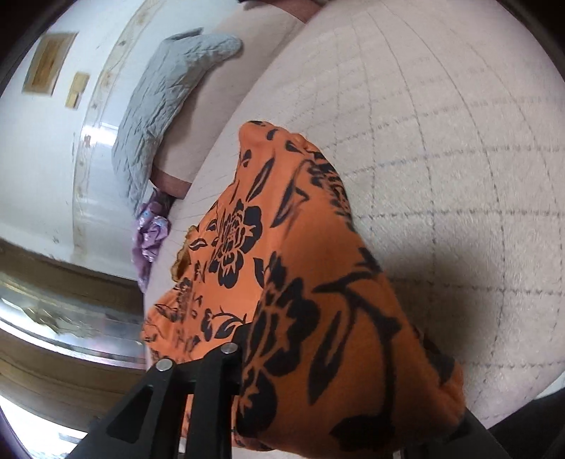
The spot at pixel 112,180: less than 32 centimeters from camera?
No.
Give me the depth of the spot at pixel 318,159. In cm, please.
14.7
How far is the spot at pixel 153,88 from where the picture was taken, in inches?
15.3
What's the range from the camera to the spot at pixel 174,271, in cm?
29.6
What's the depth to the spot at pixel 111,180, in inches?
30.5
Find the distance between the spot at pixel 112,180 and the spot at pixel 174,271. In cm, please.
91.2
